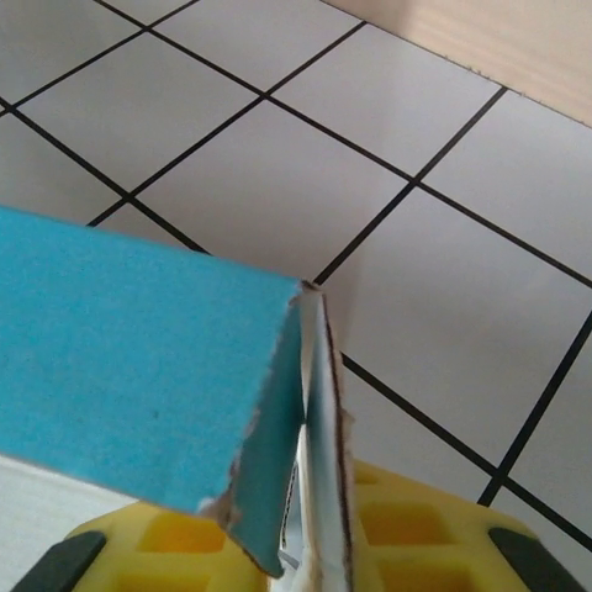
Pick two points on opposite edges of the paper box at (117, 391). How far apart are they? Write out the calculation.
True size ~ 2.5 cm
Edge pixels: (94, 482), (156, 244)
Size in the image = sqrt((156 - 94)**2 + (482 - 244)**2) = 246 px
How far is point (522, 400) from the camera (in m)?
0.19
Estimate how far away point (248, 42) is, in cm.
29.9
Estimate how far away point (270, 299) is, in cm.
5.1
